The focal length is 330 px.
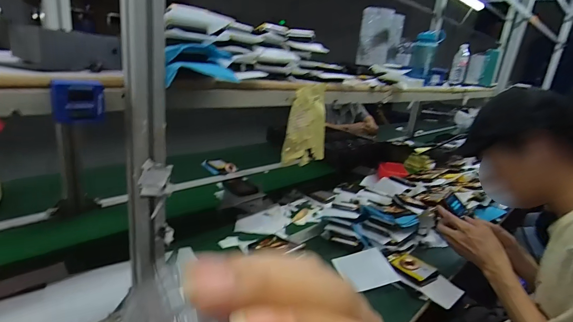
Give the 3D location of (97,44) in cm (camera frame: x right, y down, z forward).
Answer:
(-27.8, -17.2, 47.9)

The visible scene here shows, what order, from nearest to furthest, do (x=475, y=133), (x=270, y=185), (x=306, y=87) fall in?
(x=306, y=87), (x=475, y=133), (x=270, y=185)

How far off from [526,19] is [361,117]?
1.02 meters

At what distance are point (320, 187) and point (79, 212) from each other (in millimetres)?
799

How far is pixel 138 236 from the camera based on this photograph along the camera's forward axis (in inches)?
19.68

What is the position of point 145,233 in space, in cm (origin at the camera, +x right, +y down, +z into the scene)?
(-21.7, 11.2, 49.9)

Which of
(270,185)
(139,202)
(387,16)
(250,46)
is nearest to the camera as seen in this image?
(139,202)

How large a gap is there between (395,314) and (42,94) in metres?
0.72

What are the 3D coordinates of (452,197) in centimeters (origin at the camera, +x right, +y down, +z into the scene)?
(41.2, 8.9, 80.7)

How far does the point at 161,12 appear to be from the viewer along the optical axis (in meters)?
0.42

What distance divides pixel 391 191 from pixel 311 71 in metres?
0.51

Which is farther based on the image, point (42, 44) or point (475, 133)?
point (475, 133)

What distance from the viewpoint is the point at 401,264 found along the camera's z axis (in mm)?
704

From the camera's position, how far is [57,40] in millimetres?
447

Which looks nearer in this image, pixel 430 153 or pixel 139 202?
pixel 139 202

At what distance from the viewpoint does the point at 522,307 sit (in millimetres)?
608

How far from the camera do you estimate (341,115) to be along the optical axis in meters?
2.22

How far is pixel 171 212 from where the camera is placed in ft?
3.07

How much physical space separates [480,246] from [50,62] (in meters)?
0.83

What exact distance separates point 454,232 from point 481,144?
0.22 meters

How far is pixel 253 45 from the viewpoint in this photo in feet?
2.09

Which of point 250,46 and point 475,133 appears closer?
point 250,46

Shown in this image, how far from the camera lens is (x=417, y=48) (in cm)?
121.4
